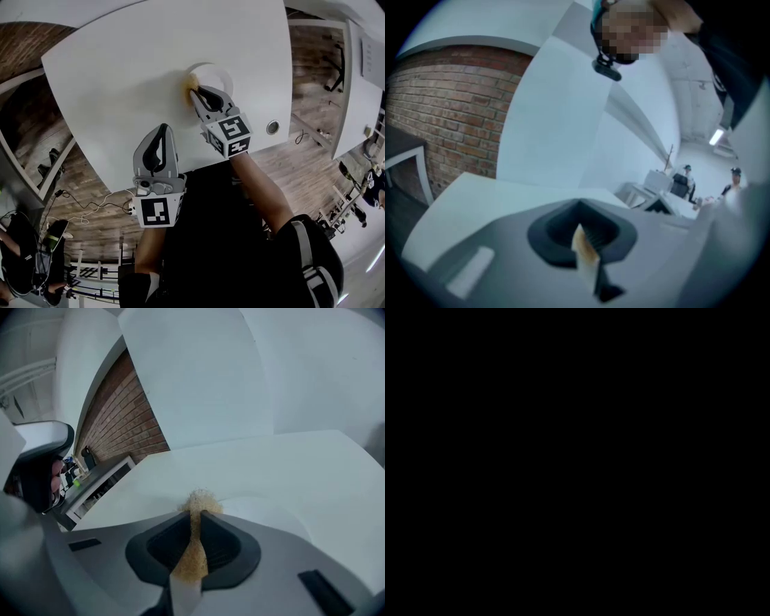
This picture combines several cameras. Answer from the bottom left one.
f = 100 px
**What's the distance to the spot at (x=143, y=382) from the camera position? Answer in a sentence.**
The camera sees the spot at (x=143, y=382) at a depth of 12.5 inches.

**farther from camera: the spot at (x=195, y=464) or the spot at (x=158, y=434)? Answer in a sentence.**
For the spot at (x=195, y=464) versus the spot at (x=158, y=434), the deeper object is the spot at (x=158, y=434).

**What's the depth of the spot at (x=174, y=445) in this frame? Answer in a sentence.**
Measured from the camera, the spot at (x=174, y=445) is 17.2 inches away.

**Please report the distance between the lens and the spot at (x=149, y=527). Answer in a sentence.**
The range from the camera to the spot at (x=149, y=527) is 2.6 inches.

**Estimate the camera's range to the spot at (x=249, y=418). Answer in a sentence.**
The distance from the camera to the spot at (x=249, y=418) is 10.3 inches.

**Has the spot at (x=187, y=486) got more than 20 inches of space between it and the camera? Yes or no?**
no

